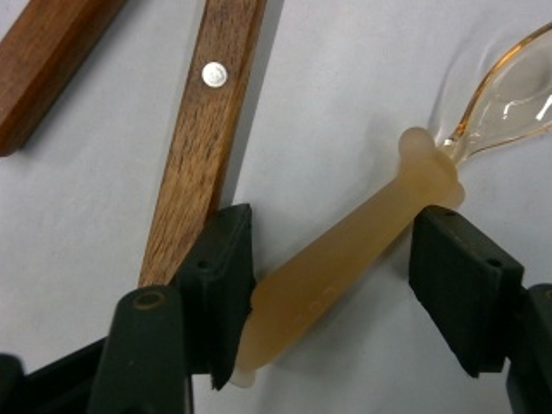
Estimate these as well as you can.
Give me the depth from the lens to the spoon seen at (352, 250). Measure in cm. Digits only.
10.0
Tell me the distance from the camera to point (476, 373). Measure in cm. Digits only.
6.9
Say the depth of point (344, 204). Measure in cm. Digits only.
10.4
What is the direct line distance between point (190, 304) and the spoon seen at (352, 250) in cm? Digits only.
4.9
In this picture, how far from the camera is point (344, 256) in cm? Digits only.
10.1
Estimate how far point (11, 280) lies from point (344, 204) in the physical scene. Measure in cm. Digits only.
9.9
